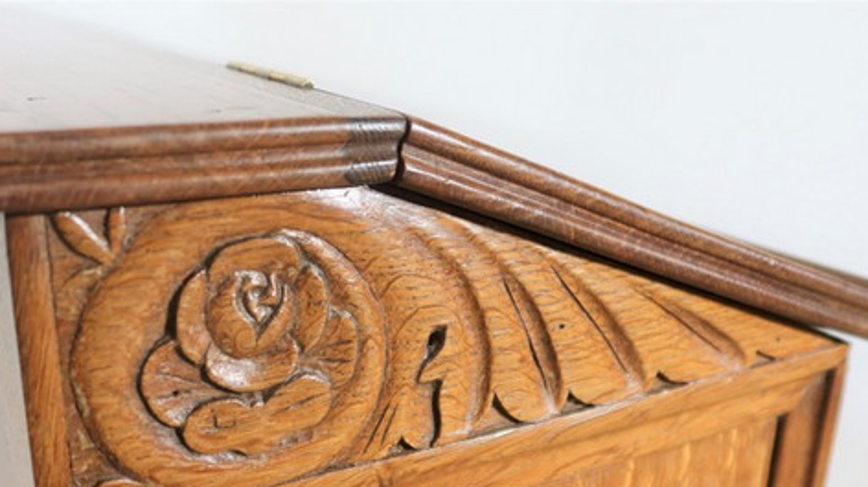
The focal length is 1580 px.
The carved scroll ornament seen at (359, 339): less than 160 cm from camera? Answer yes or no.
Yes.
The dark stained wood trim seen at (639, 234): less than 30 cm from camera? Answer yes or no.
No.
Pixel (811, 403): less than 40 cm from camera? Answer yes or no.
No.
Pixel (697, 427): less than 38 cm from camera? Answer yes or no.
No.
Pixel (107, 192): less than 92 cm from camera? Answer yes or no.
Yes.
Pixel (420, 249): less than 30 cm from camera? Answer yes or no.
No.
